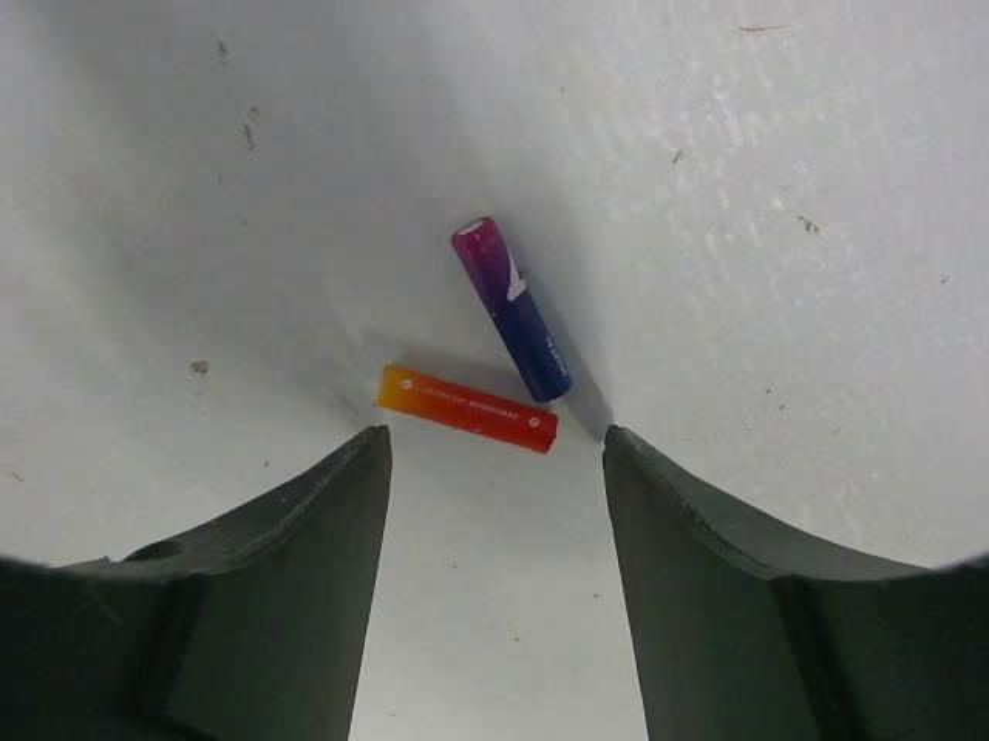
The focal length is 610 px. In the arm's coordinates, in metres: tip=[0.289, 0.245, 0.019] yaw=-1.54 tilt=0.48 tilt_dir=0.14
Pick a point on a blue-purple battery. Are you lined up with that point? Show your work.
Blue-purple battery: pixel (482, 250)
Going straight down, the gripper lands at: (496, 442)
Error right in the picture ≈ -0.003 m
Error up in the picture ≈ 0.048 m
Picture right, in the arm's axes = (cos(yaw), sin(yaw)) = (cos(-1.54), sin(-1.54)) = (0.031, -1.000)
Picture up, in the arm's axes = (-sin(yaw), cos(yaw)) = (1.000, 0.031)
Move = error right × picture right + error up × picture up = -0.003 × (0.031, -1.000) + 0.048 × (1.000, 0.031) = (0.048, 0.004) m
New position = tip + move = (0.289, 0.245) + (0.048, 0.004) = (0.337, 0.249) m
Length of the move = √(0.048² + 0.004²) = 0.048 m
Lined up (within 0.02 m)? 0.048 ≥ 0.02, so no
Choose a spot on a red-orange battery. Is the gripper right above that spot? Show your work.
Red-orange battery: pixel (410, 392)
Going straight down, the gripper lands at: (496, 442)
Error right in the picture ≈ -0.021 m
Error up in the picture ≈ 0.014 m
Picture right, in the arm's axes = (cos(yaw), sin(yaw)) = (cos(-1.54), sin(-1.54)) = (0.031, -1.000)
Picture up, in the arm's axes = (-sin(yaw), cos(yaw)) = (1.000, 0.031)
Move = error right × picture right + error up × picture up = -0.021 × (0.031, -1.000) + 0.014 × (1.000, 0.031) = (0.013, 0.021) m
New position = tip + move = (0.289, 0.245) + (0.013, 0.021) = (0.302, 0.266) m
Length of the move = √(0.013² + 0.021²) = 0.025 m
Lined up (within 0.02 m)? 0.025 ≥ 0.02, so no
